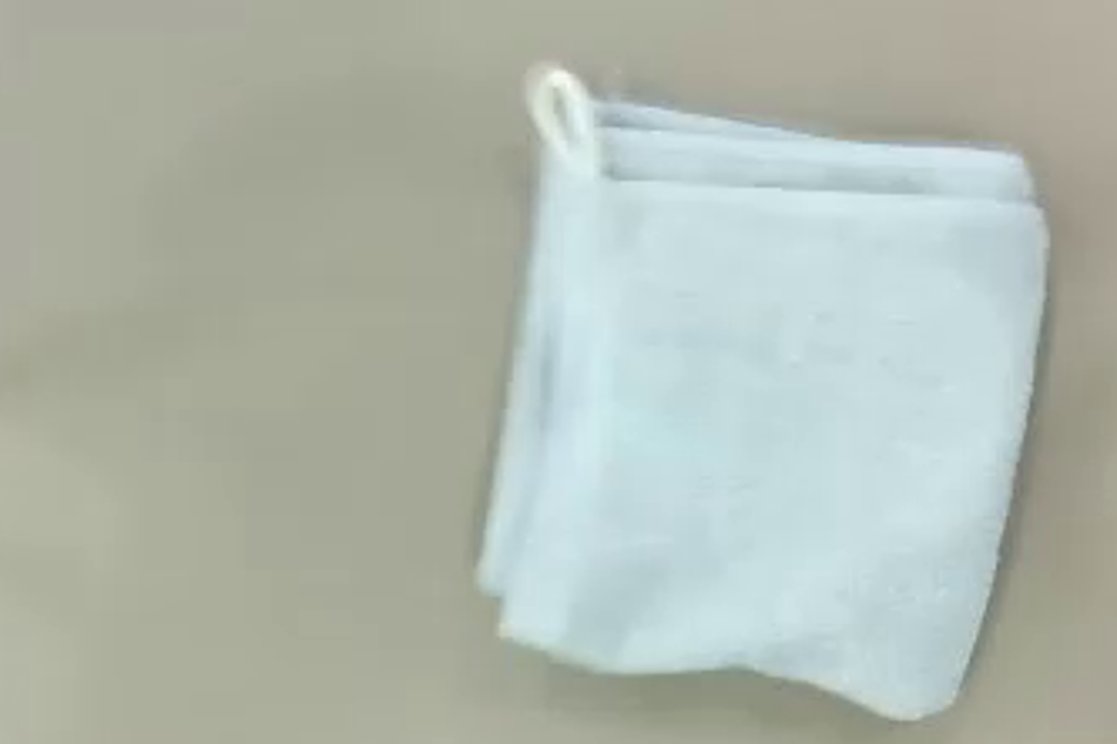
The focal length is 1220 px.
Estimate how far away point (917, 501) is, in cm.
37.6
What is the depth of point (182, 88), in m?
0.46
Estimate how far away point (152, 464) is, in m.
0.48
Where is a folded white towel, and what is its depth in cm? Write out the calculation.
Location: (769, 440)
Opposite edges: (711, 669), (798, 133)
Size in the image = sqrt((798 - 711)^2 + (669 - 133)^2) = 543 px
Real size: about 18.3 cm
Distance = focal length * real size / size in the image = 1220 * 18.3 / 543 = 41.1 cm
